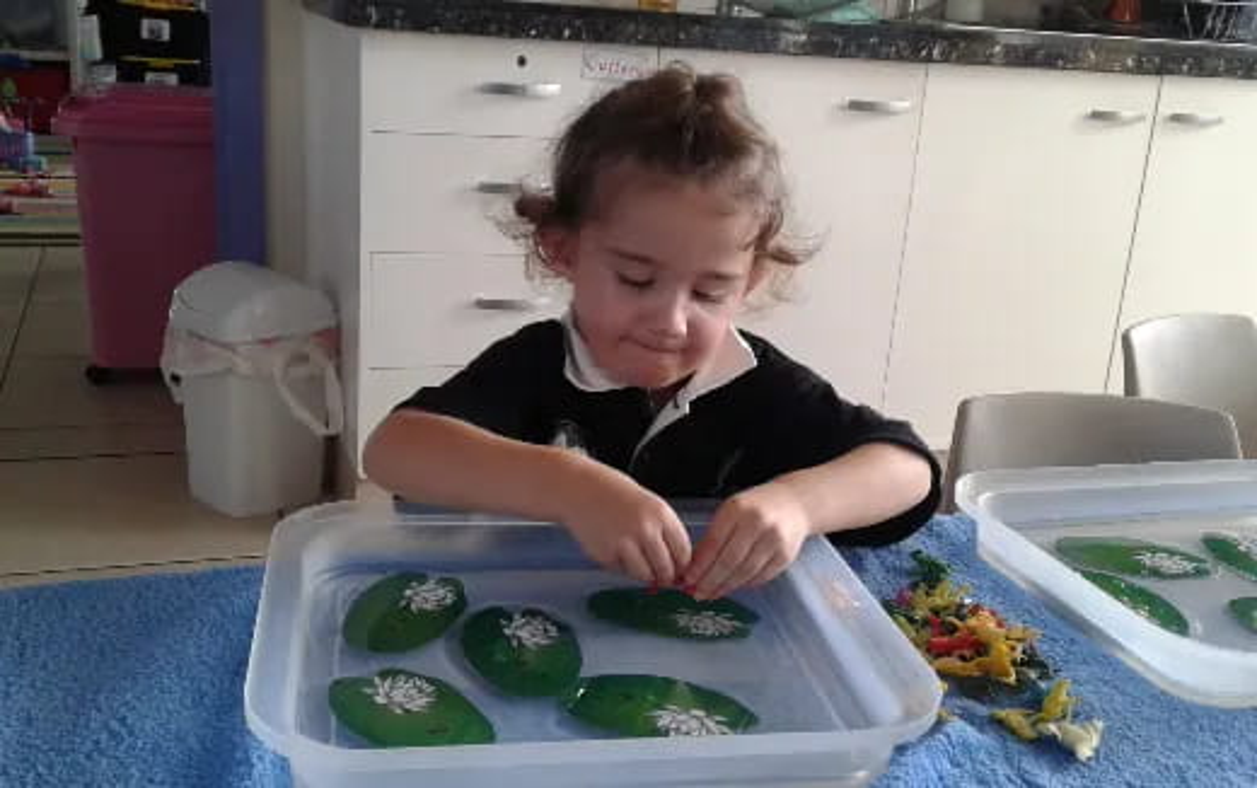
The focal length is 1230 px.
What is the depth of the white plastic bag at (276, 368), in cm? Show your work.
Edge pixels: (168, 384), (342, 384)
Actual size ≈ 27.5 cm
Size in pixels = 342 - 168 = 174 px
Depth = focal length · actual size / size in pixels = 1230 · 27.5 / 174 = 194.4 cm
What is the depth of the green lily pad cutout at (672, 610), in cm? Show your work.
Edge pixels: (588, 599), (754, 625)
Actual size ≈ 8.2 cm
Size in pixels = √((754 - 588)² + (625 - 599)²) = 168 px
Depth = focal length · actual size / size in pixels = 1230 · 8.2 / 168 = 60.0 cm
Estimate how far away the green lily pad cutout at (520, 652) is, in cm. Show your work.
Edge pixels: (462, 652), (582, 652)
Actual size ≈ 5.3 cm
Size in pixels = 582 - 462 = 120 px
Depth = focal length · actual size / size in pixels = 1230 · 5.3 / 120 = 54.3 cm
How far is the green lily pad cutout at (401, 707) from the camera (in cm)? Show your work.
Edge pixels: (331, 709), (479, 709)
Actual size ≈ 5.8 cm
Size in pixels = 479 - 331 = 148 px
Depth = focal length · actual size / size in pixels = 1230 · 5.8 / 148 = 48.2 cm
